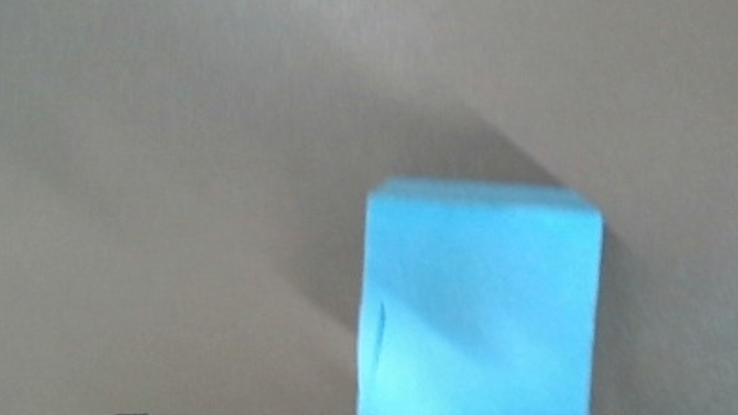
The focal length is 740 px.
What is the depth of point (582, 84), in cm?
23.7
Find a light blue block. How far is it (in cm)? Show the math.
Position in the image: (482, 269)
Opposite edges: (362, 304), (594, 320)
Span in pixels = sqrt((594 - 362)**2 + (320 - 304)**2) = 233 px
Physical span ~ 5.8 cm
Distance from the camera = focal length * physical span / span in pixels = 740 * 5.8 / 233 = 18.4 cm
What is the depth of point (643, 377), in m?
0.246
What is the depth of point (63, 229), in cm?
25.4
